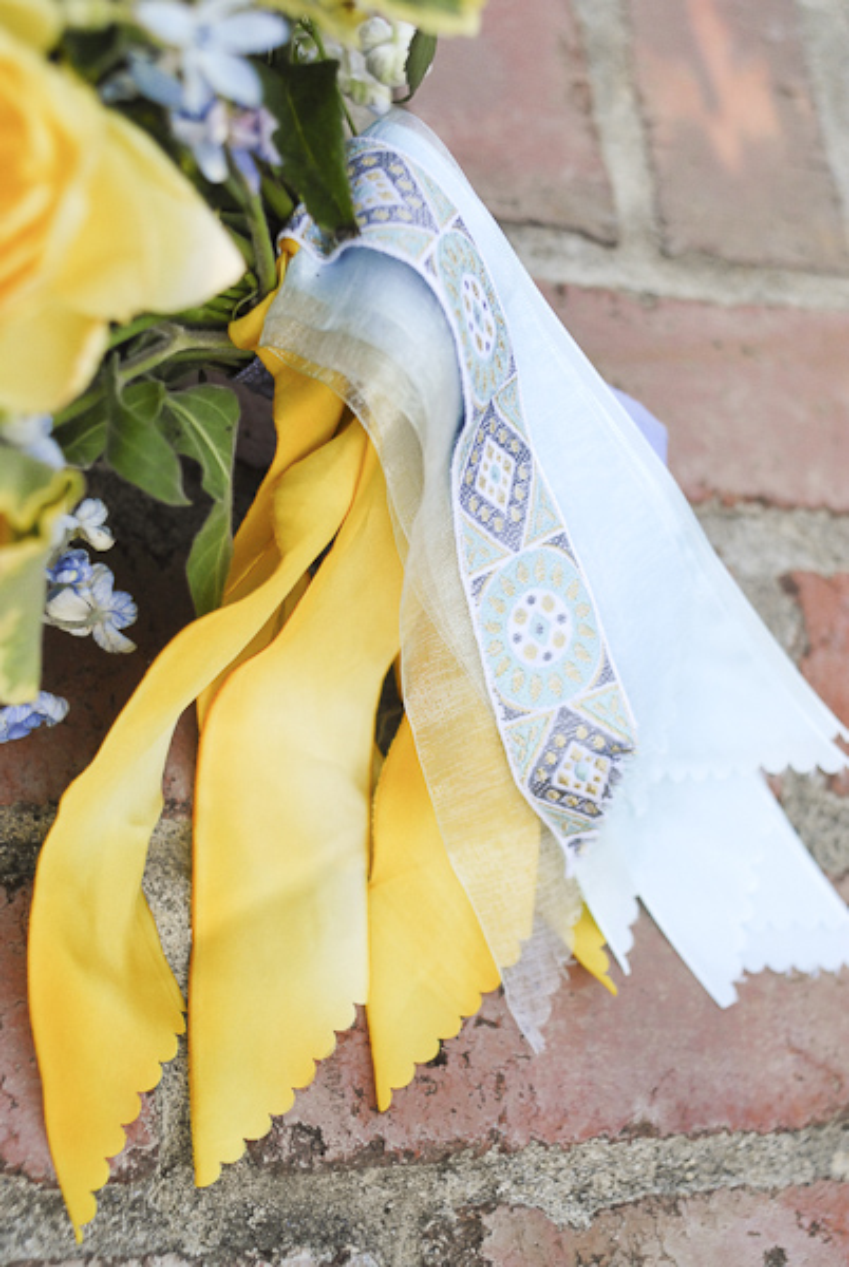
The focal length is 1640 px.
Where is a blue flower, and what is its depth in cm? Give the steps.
Position in the image: (229, 140)
Endpoints: (172, 125), (277, 153)
Size in pixels = √((277 − 172)² + (153 − 125)²) = 109 px
Actual size ≈ 2.4 cm
Depth = focal length × actual size / size in pixels = 1640 × 2.4 / 109 = 36.1 cm
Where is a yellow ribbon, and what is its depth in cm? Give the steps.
Position in the image: (258, 839)
Endpoints: (81, 1225), (353, 421)
Size in pixels = √((353 − 81)² + (1225 − 421)²) = 849 px
Actual size ≈ 25.2 cm
Depth = focal length × actual size / size in pixels = 1640 × 25.2 / 849 = 48.7 cm
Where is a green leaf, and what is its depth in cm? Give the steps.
Position in the image: (214, 457)
Endpoints: (203, 385), (212, 609)
Size in pixels = √((212 − 203)² + (609 − 385)²) = 224 px
Actual size ≈ 6.3 cm
Depth = focal length × actual size / size in pixels = 1640 × 6.3 / 224 = 46.1 cm
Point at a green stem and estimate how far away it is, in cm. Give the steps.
Position in the image: (155, 357)
Endpoints: (53, 419), (227, 334)
Size in pixels = √((227 − 53)² + (419 − 334)²) = 194 px
Actual size ≈ 5.4 cm
Depth = focal length × actual size / size in pixels = 1640 × 5.4 / 194 = 45.6 cm
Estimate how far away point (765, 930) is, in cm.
56.0
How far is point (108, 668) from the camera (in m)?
0.524
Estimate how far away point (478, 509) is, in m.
0.477
